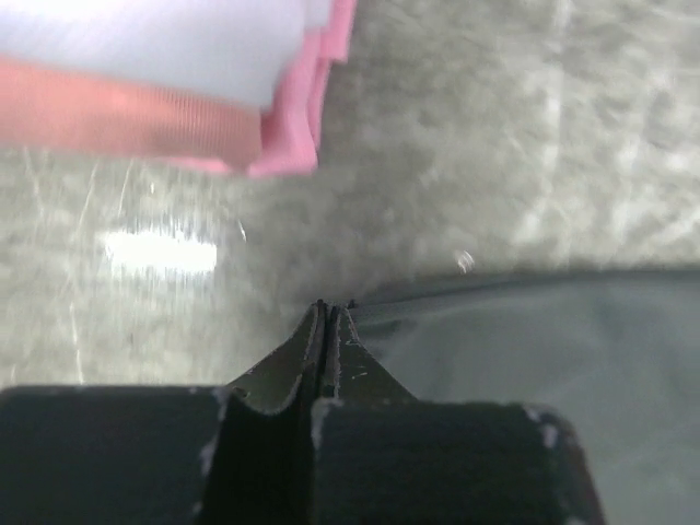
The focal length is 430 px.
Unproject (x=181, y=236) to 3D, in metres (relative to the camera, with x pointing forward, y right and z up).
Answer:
(0.145, -0.057, 0.010)

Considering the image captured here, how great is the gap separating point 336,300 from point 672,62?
0.478 feet

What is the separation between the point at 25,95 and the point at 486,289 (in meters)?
0.152

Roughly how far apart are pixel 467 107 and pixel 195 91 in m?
0.103

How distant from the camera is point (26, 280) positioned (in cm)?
14.2

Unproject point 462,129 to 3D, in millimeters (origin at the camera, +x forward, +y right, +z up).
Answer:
(146, 39, 46)

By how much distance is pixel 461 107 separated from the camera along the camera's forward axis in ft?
0.470

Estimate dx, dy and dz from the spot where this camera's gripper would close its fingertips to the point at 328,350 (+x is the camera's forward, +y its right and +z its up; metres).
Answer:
(-0.046, 0.001, -0.003)

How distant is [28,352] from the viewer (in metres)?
0.152

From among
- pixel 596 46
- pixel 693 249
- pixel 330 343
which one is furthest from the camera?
pixel 693 249

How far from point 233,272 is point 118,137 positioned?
0.070 m

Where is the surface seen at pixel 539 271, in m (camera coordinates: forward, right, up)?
(0.172, 0.077, -0.003)

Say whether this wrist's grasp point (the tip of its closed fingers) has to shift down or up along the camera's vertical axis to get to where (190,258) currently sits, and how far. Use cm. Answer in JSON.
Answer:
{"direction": "up", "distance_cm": 2.0}

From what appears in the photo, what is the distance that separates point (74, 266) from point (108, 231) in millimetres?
18

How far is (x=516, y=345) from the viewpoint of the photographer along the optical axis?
180 mm

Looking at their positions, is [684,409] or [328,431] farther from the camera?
[684,409]

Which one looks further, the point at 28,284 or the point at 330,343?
the point at 28,284

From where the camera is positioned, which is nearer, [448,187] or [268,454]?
[268,454]

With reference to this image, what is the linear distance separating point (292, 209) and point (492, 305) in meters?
0.088

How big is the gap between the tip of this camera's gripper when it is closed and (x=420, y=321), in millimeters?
41

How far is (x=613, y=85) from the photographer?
0.487ft

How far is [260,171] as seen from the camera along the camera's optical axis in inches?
4.80

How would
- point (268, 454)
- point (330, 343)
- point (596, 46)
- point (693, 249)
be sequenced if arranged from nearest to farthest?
point (268, 454)
point (330, 343)
point (596, 46)
point (693, 249)

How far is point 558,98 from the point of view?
0.147 m

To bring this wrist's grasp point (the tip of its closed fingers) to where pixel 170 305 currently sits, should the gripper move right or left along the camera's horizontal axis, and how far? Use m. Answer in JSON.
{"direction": "left", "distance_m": 0.058}

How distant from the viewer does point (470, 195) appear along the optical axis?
0.510ft

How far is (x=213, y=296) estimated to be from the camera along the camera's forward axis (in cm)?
15.5
